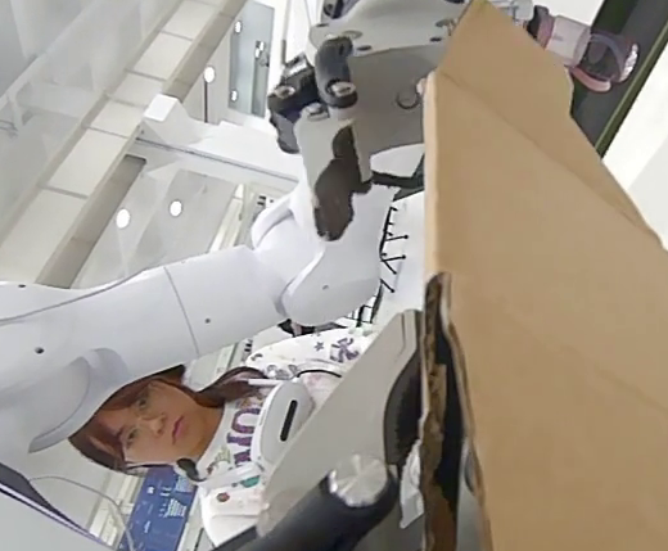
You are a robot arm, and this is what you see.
Question: For this image, determine the depth of pixel (364, 95).
Answer: Around 21.8cm

Question: So how far away from us is pixel (96, 186) in this picture?
Answer: Around 538.0cm

Question: Give the 3D distance separating pixel (13, 290) and the carton wall at (601, 401).
Answer: Around 53.1cm

Question: Which has the larger depth value, pixel (630, 143) or the carton wall at (601, 401)?
Answer: Pixel (630, 143)

Question: i need the depth for pixel (230, 46)
Answer: Around 627.0cm

Question: which of pixel (13, 290) and pixel (436, 481) does the camera see from farther away
Answer: Pixel (13, 290)

Question: Checking: how far is pixel (630, 143) from pixel (484, 468)?
Answer: Around 52.5cm

